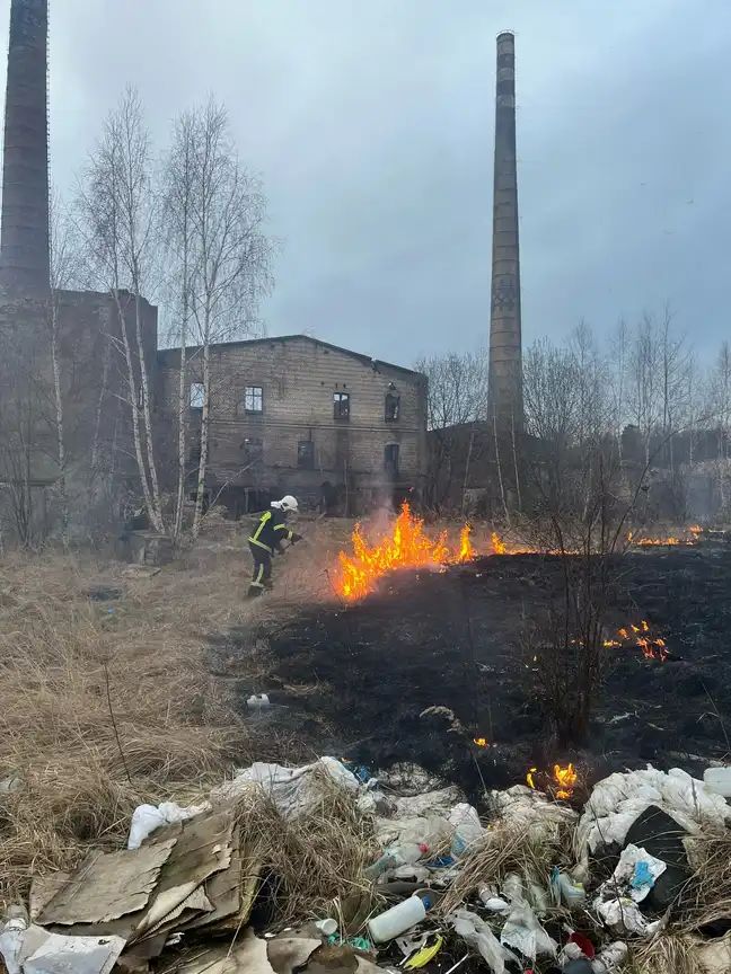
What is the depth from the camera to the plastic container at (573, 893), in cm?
270.4
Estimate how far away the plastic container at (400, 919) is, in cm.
261.7
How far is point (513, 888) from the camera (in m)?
2.75
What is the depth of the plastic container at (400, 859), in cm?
307.4
